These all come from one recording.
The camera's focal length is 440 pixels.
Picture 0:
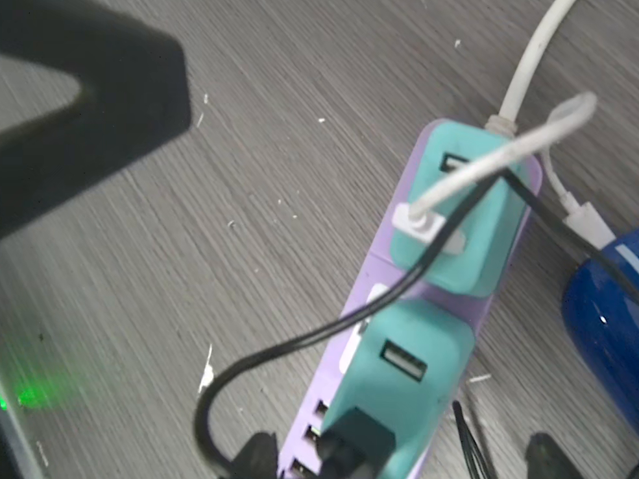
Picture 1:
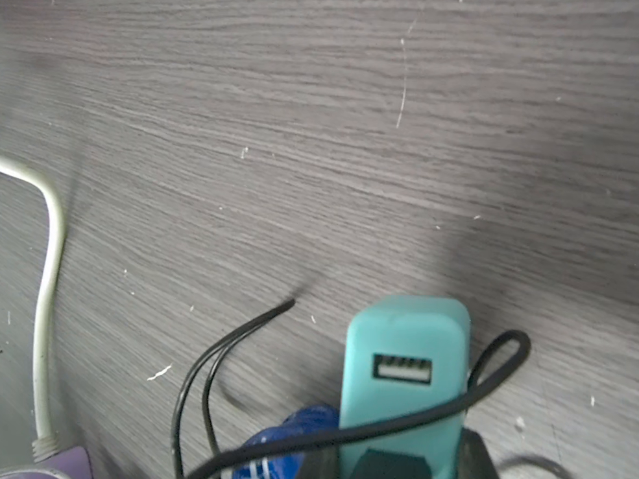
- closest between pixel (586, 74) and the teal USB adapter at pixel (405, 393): The teal USB adapter at pixel (405, 393)
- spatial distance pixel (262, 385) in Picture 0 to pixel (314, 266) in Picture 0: 5.5 centimeters
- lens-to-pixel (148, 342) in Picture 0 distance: 24.4 centimeters
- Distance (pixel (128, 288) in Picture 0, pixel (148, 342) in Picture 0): 2.9 centimeters
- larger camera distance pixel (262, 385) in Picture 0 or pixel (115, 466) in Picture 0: Pixel (115, 466) in Picture 0
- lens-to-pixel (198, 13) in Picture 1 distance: 22.7 centimeters
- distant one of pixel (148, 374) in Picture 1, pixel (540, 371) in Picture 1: Pixel (148, 374) in Picture 1
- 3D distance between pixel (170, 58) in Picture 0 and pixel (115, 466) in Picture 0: 22.5 centimeters
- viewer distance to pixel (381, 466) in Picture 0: 10.1 centimeters
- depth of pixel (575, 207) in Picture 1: 11.6 centimeters
